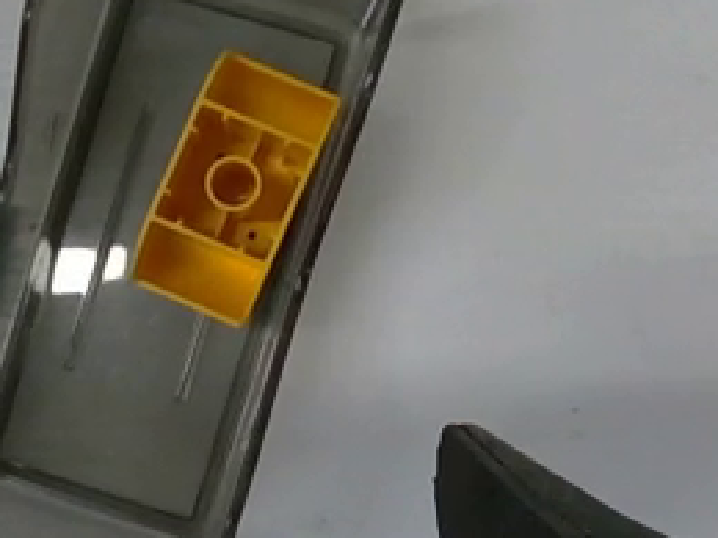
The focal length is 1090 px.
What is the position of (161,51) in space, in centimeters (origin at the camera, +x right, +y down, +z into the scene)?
(-5.5, -6.0, 29.8)

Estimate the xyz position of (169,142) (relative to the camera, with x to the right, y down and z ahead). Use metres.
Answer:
(-0.052, -0.035, 0.297)

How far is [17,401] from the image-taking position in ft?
0.96

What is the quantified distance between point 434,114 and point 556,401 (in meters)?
0.09

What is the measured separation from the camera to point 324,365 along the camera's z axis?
0.985ft

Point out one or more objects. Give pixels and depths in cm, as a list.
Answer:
- dark smoky container (78, 456): 29.3 cm
- yellow-orange brick (236, 188): 26.3 cm

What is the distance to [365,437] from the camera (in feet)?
0.99

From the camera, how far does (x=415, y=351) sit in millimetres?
302

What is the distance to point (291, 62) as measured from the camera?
11.81 inches

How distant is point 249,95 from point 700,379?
14.4 centimetres

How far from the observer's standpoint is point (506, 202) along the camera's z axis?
1.002ft

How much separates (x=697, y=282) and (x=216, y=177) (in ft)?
0.44

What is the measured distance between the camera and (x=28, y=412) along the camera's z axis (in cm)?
29.2

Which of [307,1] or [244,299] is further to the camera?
[307,1]

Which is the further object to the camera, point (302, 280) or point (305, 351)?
point (305, 351)

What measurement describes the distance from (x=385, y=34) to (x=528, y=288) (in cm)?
9.6

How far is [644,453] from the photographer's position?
30.7 centimetres
